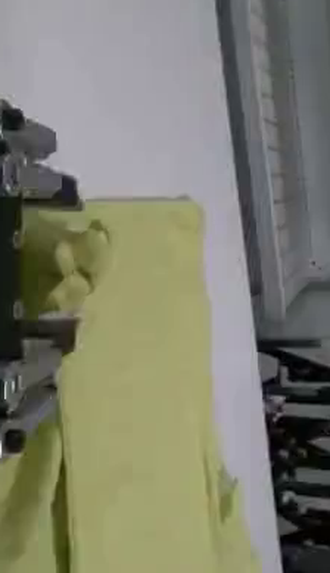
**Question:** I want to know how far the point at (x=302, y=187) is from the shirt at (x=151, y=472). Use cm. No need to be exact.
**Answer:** Around 108 centimeters

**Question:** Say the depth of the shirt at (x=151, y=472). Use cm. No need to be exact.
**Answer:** Around 37 centimeters

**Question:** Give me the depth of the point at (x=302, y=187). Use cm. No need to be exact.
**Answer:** Around 129 centimeters

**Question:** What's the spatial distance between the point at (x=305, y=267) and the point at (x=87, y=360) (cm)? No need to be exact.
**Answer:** Around 107 centimeters

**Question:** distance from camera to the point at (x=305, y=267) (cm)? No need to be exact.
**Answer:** Around 129 centimeters

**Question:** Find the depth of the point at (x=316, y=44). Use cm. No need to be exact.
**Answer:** Around 121 centimeters

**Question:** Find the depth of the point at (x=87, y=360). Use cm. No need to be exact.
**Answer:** Around 31 centimeters

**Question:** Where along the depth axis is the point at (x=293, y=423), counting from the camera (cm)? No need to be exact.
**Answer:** Around 111 centimeters

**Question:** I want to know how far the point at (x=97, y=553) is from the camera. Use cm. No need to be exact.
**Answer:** Around 31 centimeters

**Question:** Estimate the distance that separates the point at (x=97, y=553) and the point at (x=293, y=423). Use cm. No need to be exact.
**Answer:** Around 87 centimeters

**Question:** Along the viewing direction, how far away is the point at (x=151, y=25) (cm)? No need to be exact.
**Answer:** Around 39 centimeters

